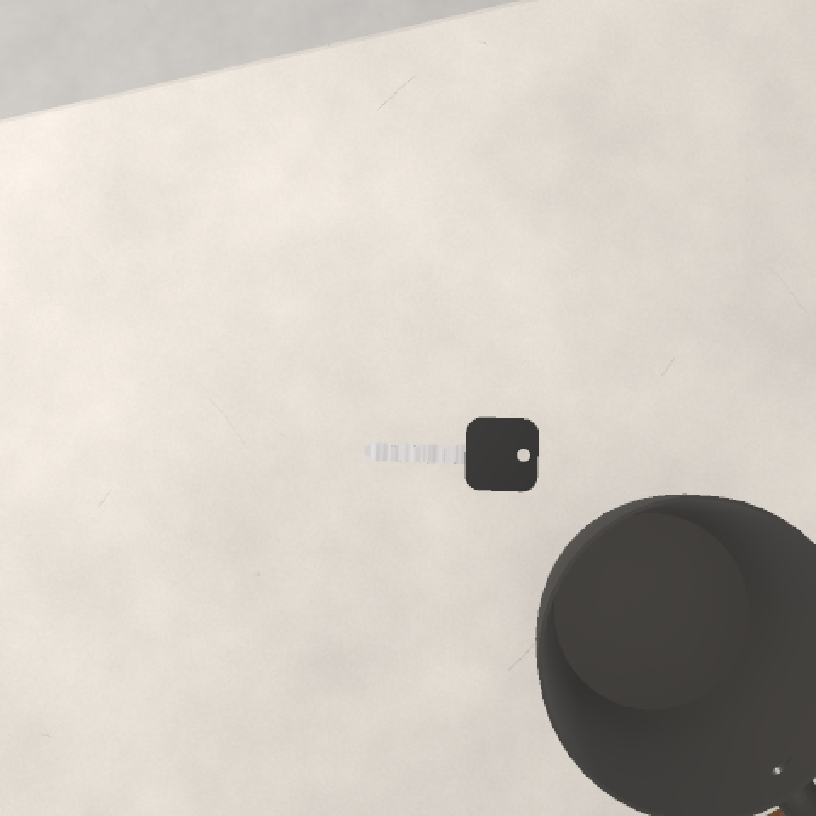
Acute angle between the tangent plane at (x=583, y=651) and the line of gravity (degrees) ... 90
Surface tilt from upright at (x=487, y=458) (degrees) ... 90
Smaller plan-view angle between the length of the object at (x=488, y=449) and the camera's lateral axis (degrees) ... 2
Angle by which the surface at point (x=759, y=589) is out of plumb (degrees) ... 8
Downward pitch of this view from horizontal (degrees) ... 85
